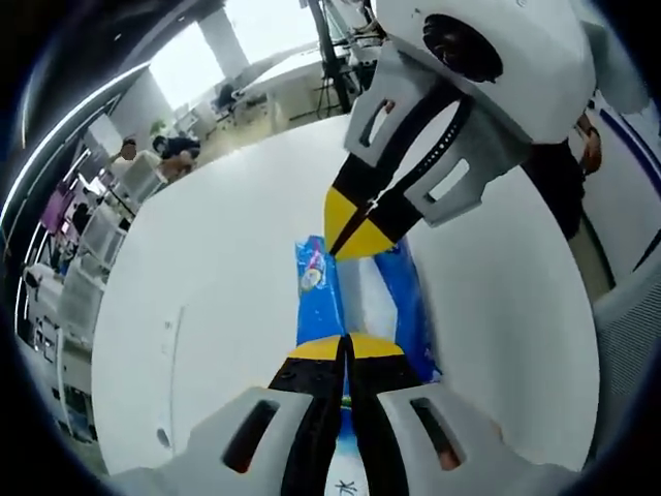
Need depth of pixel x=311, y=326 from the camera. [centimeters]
13.8
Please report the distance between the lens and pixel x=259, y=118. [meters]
2.925
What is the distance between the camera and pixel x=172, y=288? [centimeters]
29.8
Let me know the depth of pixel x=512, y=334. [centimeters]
14.7
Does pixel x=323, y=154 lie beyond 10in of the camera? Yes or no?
Yes.
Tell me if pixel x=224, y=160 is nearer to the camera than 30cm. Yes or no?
No.
